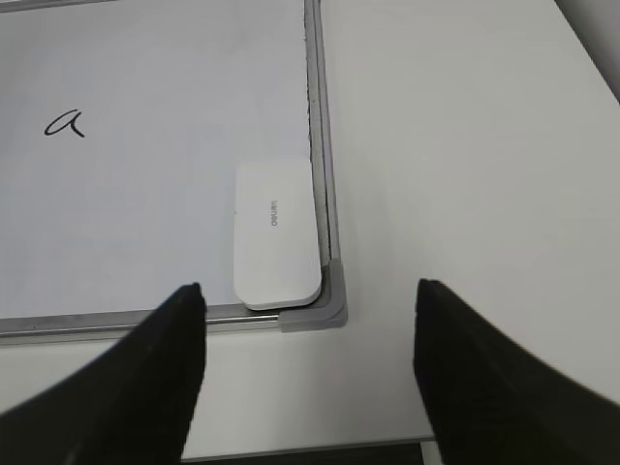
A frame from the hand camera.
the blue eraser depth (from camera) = Not found
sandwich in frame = False
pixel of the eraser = x=276, y=236
